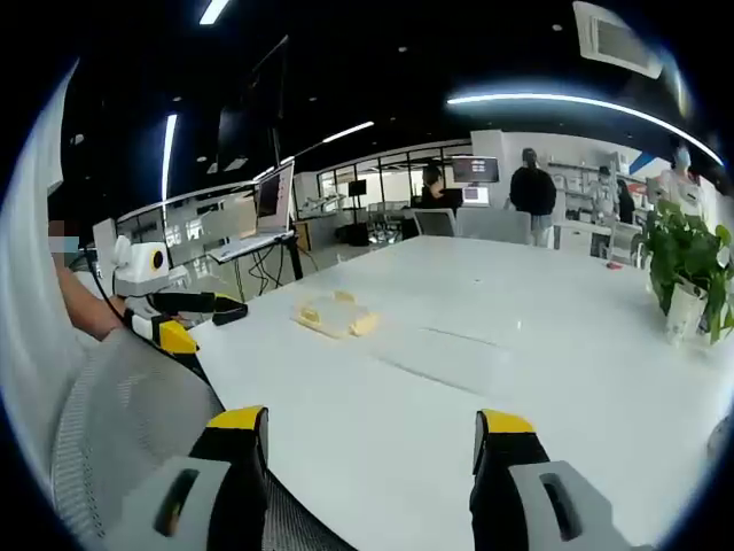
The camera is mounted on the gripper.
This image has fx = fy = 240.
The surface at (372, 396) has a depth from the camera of 276 mm.
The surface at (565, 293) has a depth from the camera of 446 mm.
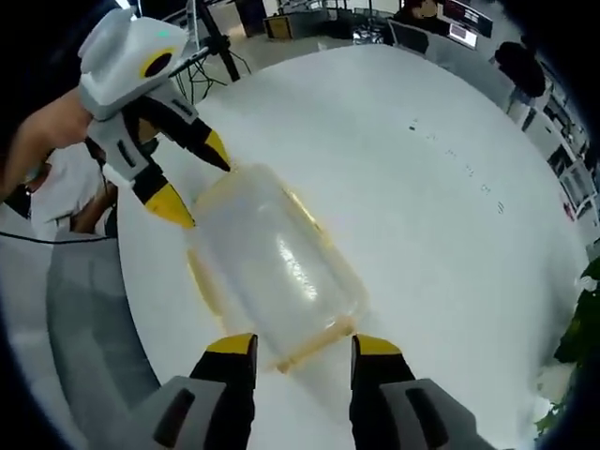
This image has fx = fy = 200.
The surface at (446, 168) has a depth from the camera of 234 mm.
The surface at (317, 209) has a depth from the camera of 239 mm.
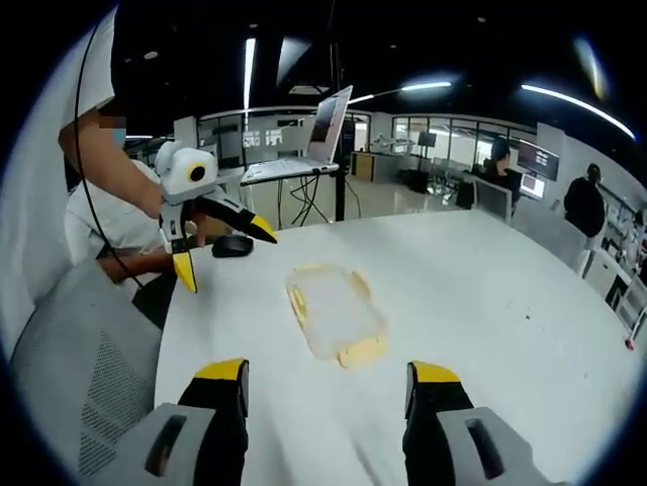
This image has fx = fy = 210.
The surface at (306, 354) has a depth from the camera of 239 mm.
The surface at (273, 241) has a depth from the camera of 295 mm.
